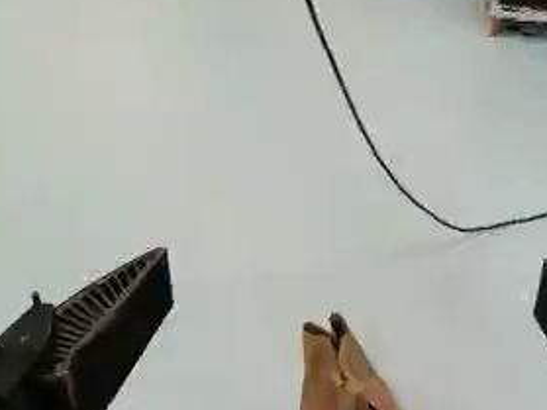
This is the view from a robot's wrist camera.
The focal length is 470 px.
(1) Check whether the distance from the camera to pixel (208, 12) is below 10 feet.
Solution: yes
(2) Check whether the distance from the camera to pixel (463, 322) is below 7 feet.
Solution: yes
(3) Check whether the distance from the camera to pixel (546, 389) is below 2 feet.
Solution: no
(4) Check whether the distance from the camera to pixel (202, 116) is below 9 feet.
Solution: yes
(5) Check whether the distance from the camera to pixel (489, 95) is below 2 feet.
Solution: no
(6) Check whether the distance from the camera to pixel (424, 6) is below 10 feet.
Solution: yes
